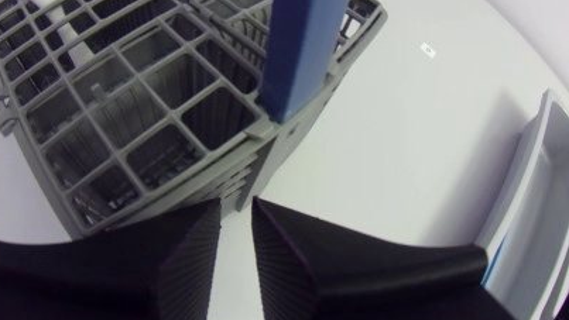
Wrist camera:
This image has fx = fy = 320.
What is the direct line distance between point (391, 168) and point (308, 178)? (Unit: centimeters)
7.0 cm or so.

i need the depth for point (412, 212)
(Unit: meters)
It's roughly 0.230 m from the lens.

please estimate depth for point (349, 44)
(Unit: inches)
4.5 in or so.

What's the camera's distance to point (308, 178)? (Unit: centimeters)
About 22.2 cm from the camera.

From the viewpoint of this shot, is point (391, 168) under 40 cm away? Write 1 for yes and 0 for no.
1

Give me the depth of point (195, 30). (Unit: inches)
That's 4.0 in.

